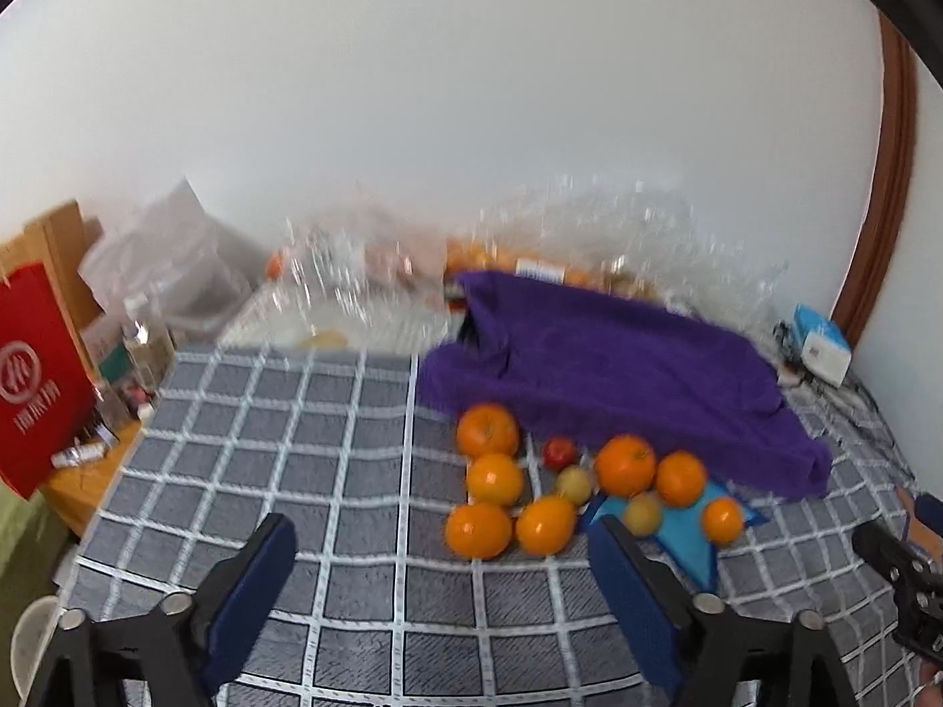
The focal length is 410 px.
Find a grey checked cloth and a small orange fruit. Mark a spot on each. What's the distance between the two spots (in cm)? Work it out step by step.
Grey checked cloth: pixel (506, 668), depth ≈ 16.7 cm
Small orange fruit: pixel (476, 529), depth ≈ 20.8 cm
Gap in the image plane ≈ 6.3 cm
Depth gap = 20.8 - 16.7 = 4.1 cm
Total distance = √(gap in the image plane² + depth gap²) = √(6.3² + 4.1²) = 7.5 cm
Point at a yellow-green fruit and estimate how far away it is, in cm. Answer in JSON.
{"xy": [643, 515], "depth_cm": 22.2}
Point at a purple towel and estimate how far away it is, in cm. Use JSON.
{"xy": [587, 367], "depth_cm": 35.5}
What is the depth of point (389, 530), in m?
0.224
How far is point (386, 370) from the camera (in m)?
0.328
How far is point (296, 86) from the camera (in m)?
0.405
